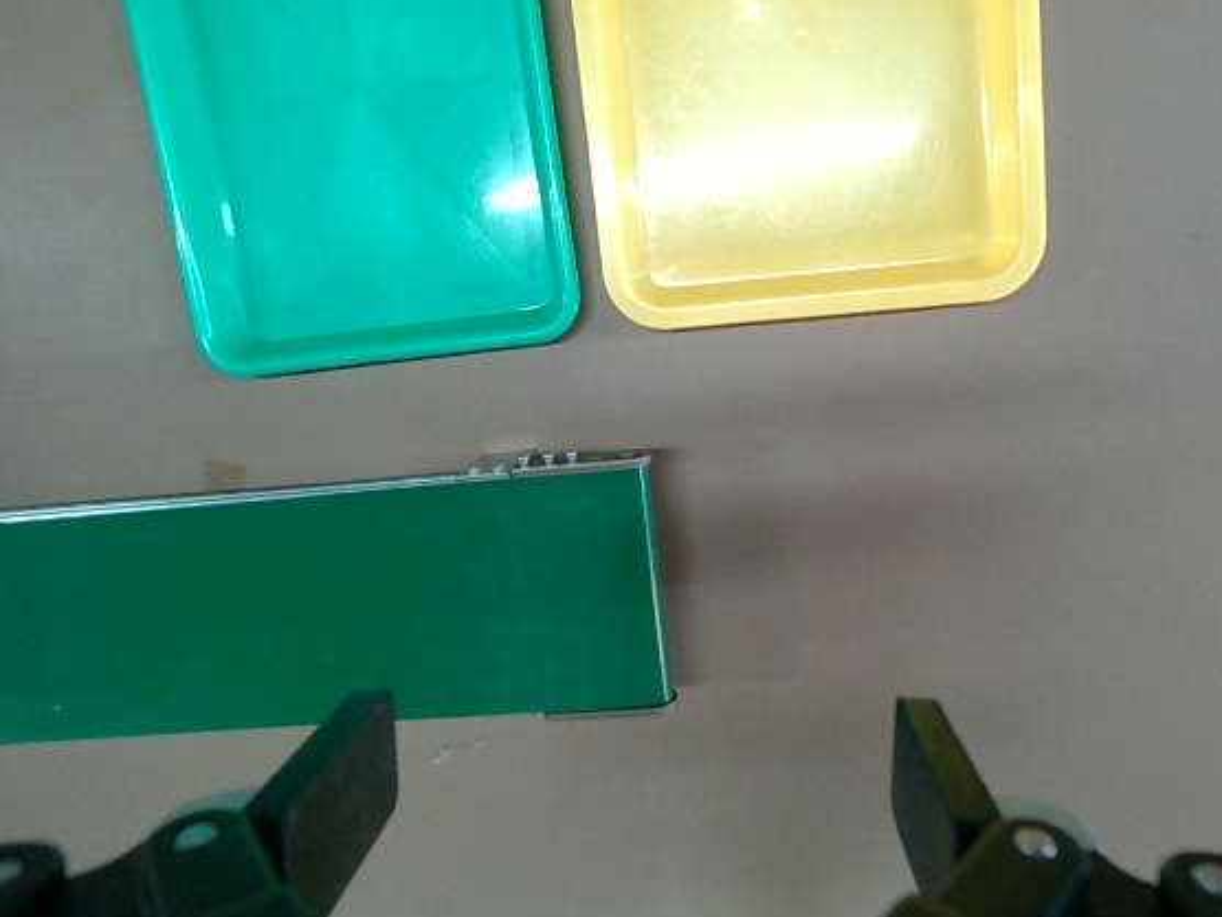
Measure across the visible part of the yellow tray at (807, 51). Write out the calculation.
Actual size ≈ 26.5 cm
Opposite edges: (584, 103), (1041, 87)
Apparent size = √((1041 − 584)² + (103 − 87)²) = 457 px
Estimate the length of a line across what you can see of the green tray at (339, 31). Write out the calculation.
Actual size ≈ 24.9 cm
Opposite edges: (154, 133), (548, 78)
Apparent size = √((548 − 154)² + (133 − 78)²) = 398 px
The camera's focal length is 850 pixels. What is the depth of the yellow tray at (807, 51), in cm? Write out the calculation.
Distance = focal length × actual size / apparent size = 850 × 26.5 / 457 = 49.3 cm
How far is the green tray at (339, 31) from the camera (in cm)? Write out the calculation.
Distance = focal length × actual size / apparent size = 850 × 24.9 / 398 = 53.2 cm
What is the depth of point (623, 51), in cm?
51.8
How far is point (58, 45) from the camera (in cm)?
54.2
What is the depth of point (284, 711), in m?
0.532
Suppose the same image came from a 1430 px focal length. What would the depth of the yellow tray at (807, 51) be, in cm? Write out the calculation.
Distance = focal length × actual size / apparent size = 1430 × 26.5 / 457 = 82.9 cm
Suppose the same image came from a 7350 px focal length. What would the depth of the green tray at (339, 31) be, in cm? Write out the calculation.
Distance = focal length × actual size / apparent size = 7350 × 24.9 / 398 = 459.8 cm
